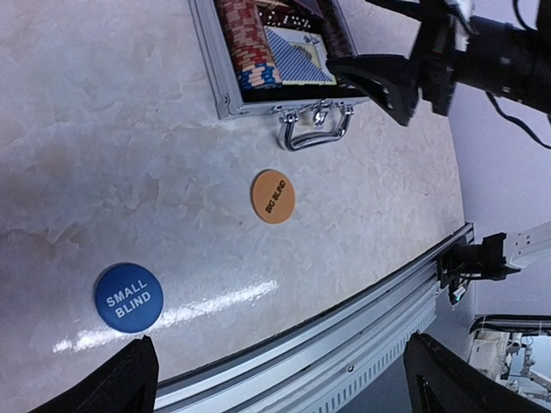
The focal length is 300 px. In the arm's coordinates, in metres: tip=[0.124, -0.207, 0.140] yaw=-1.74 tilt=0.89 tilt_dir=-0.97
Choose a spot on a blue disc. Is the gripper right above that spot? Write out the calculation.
Blue disc: pixel (127, 298)
Going straight down, the gripper lands at: (151, 298)
Error right in the image: about -0.017 m
Error up in the image: about 0.001 m
Image right, in the arm's axes = (cos(yaw), sin(yaw)) = (cos(-1.74), sin(-1.74)) = (-0.168, -0.986)
Image up, in the arm's axes = (-sin(yaw), cos(yaw)) = (0.986, -0.168)
Move = error right * image right + error up * image up = -0.017 * (-0.168, -0.986) + 0.001 * (0.986, -0.168) = (0.004, 0.017) m
Target = tip + move = (0.124, -0.207) + (0.004, 0.017) = (0.128, -0.190) m
Distance to move = sqrt(0.004^2 + 0.017^2) = 0.017 m
Lined up (within 0.02 m)? 0.017 < 0.02, so yes
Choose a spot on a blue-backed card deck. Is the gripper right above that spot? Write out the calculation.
Blue-backed card deck: pixel (297, 53)
Going straight down, the gripper lands at: (151, 298)
Error right in the image: about 0.124 m
Error up in the image: about 0.224 m
Image right, in the arm's axes = (cos(yaw), sin(yaw)) = (cos(-1.74), sin(-1.74)) = (-0.168, -0.986)
Image up, in the arm's axes = (-sin(yaw), cos(yaw)) = (0.986, -0.168)
Move = error right * image right + error up * image up = 0.124 * (-0.168, -0.986) + 0.224 * (0.986, -0.168) = (0.200, -0.160) m
Target = tip + move = (0.124, -0.207) + (0.200, -0.160) = (0.324, -0.367) m
Distance to move = sqrt(0.200^2 + (-0.160)^2) = 0.256 m
Lined up (within 0.02 m)? 0.256 >= 0.02, so no
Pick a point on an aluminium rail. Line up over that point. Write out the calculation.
Aluminium rail: pixel (344, 345)
Going straight down, the gripper lands at: (151, 298)
Error right in the image: about 0.215 m
Error up in the image: about -0.084 m
Image right, in the arm's axes = (cos(yaw), sin(yaw)) = (cos(-1.74), sin(-1.74)) = (-0.168, -0.986)
Image up, in the arm's axes = (-sin(yaw), cos(yaw)) = (0.986, -0.168)
Move = error right * image right + error up * image up = 0.215 * (-0.168, -0.986) + (-0.084) * (0.986, -0.168) = (-0.119, -0.198) m
Target = tip + move = (0.124, -0.207) + (-0.119, -0.198) = (0.005, -0.405) m
Distance to move = sqrt((-0.119)^2 + (-0.198)^2) = 0.231 m
Lined up before the move (within 0.02 m)? 0.231 >= 0.02, so no
